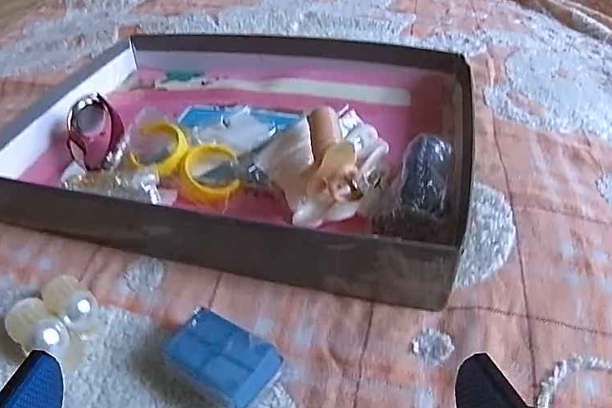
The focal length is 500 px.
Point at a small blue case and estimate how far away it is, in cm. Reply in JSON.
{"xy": [211, 353], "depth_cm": 19.7}
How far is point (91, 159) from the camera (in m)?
0.333
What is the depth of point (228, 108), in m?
0.369
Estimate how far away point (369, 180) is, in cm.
25.8
